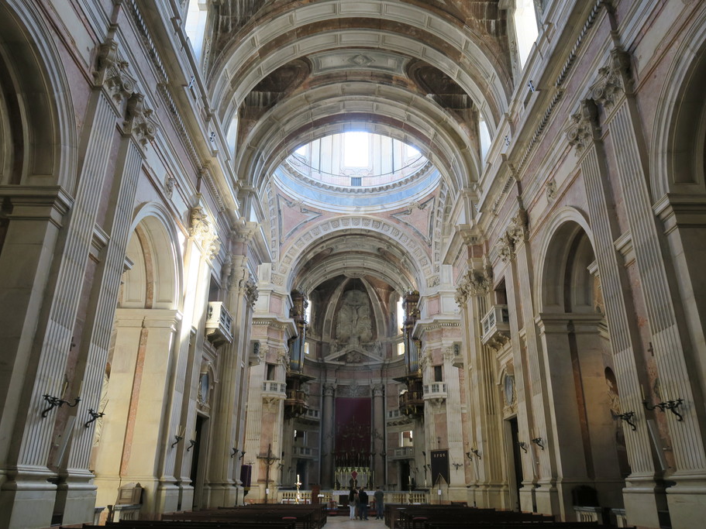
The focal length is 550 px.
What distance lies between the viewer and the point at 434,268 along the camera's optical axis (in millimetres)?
28738

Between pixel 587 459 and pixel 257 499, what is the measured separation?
1828 centimetres

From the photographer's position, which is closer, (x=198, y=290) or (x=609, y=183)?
(x=609, y=183)

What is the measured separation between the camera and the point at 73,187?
24.3 ft

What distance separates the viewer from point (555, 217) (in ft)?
36.8

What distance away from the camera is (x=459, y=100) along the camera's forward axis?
17.9 m

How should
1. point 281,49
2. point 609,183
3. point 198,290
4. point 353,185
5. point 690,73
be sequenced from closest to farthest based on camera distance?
point 690,73 → point 609,183 → point 198,290 → point 281,49 → point 353,185

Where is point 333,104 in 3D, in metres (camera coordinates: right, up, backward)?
(-0.67, 5.54, -19.12)

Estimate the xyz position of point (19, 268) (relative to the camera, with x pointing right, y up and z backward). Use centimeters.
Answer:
(-402, -5, -668)

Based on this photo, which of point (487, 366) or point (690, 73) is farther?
point (487, 366)

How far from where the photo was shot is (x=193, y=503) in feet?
46.4

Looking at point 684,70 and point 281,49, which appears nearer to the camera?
point 684,70

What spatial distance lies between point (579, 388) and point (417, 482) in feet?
77.3

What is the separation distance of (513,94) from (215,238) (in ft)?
26.8

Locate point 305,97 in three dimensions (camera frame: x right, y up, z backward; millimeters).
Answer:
(-1569, 5563, -18314)

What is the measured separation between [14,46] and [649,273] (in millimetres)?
8505

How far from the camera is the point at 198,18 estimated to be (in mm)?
13517

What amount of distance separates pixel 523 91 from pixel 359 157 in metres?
21.7

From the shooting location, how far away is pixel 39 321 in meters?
6.72

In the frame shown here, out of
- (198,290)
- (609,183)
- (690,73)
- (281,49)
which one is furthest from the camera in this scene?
(281,49)

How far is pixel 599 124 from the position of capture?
9175 millimetres

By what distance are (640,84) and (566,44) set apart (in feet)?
8.29

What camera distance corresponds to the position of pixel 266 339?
28.2 m
